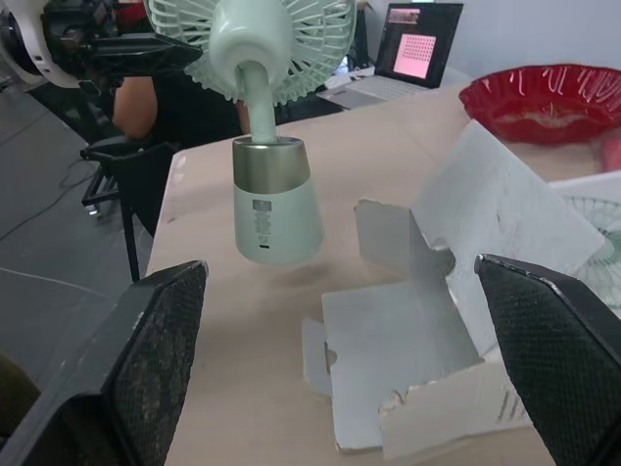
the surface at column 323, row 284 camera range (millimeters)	369
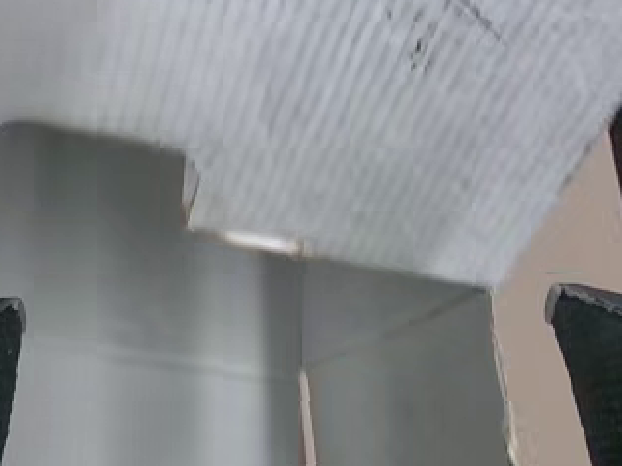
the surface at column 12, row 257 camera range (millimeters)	178
